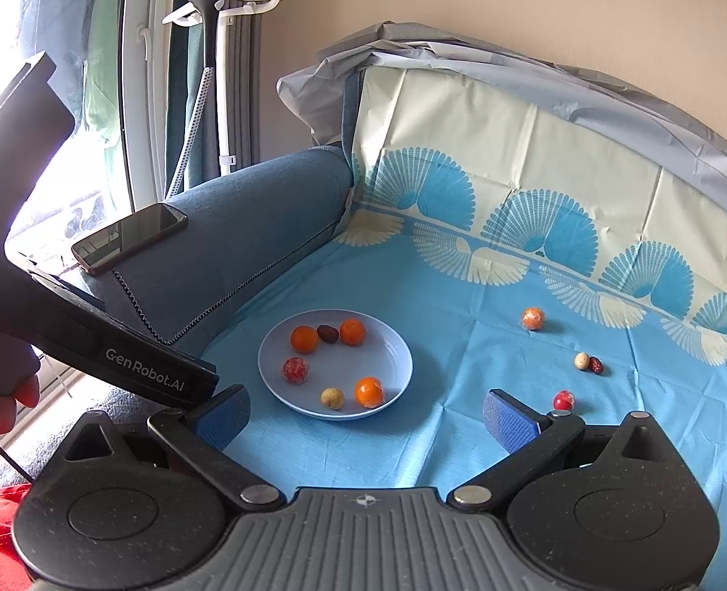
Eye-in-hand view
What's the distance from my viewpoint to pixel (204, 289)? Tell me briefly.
Pixel (204, 289) has a depth from the camera of 46.6 centimetres.
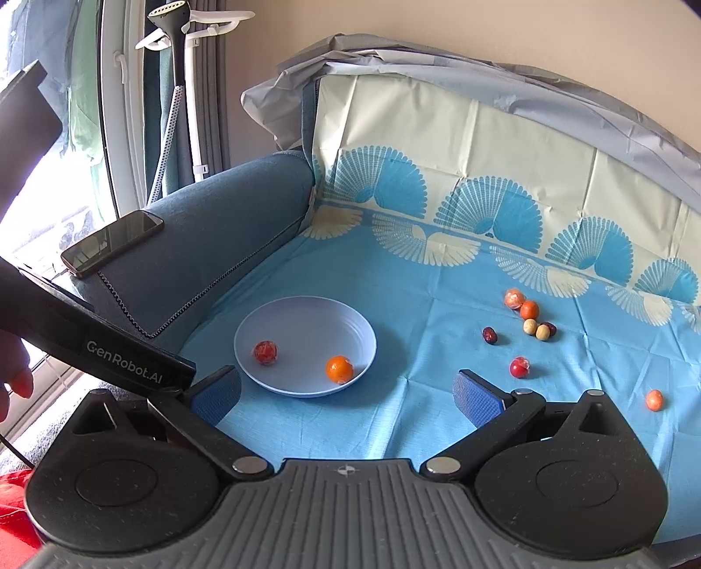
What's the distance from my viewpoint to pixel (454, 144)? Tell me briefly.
Pixel (454, 144) has a depth from the camera of 69.5 centimetres.
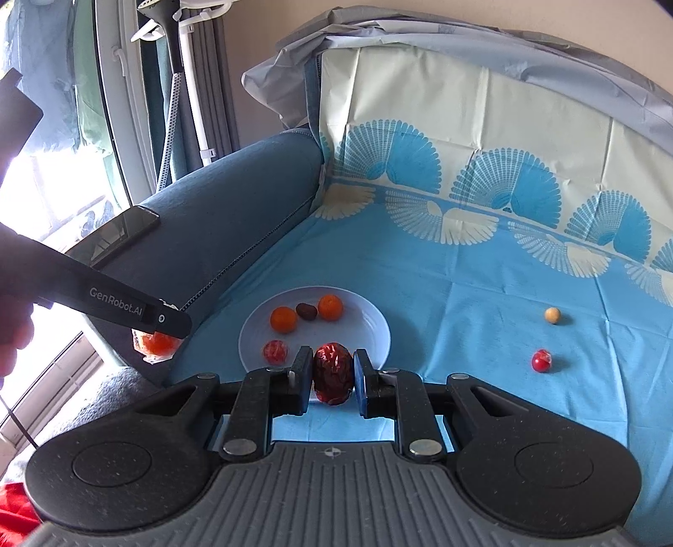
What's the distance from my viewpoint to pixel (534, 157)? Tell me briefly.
Pixel (534, 157) has a depth from the camera of 56.3 centimetres.
